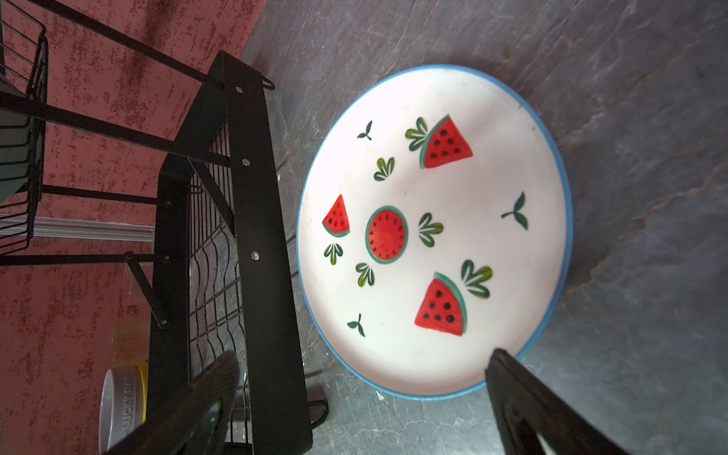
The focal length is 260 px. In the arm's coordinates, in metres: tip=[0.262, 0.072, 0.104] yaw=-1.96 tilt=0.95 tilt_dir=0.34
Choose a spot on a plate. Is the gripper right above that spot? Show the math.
Plate: pixel (433, 234)
Spot straight below the gripper: (451, 329)
Offset right in the picture ≈ -0.008 m
Offset up in the picture ≈ 0.055 m
Picture right, in the arm's axes = (cos(yaw), sin(yaw)) = (cos(-1.96), sin(-1.96)) = (-0.379, -0.925)
Picture up, in the arm's axes = (-sin(yaw), cos(yaw)) = (0.925, -0.379)
Move = offset right × picture right + offset up × picture up = -0.008 × (-0.379, -0.925) + 0.055 × (0.925, -0.379) = (0.054, -0.013) m
Target = tip + move = (0.262, 0.072) + (0.054, -0.013) = (0.316, 0.059) m
Distance to move = √(0.054² + (-0.013)²) = 0.056 m
Lined up (within 0.02 m)? 0.056 ≥ 0.02, so no
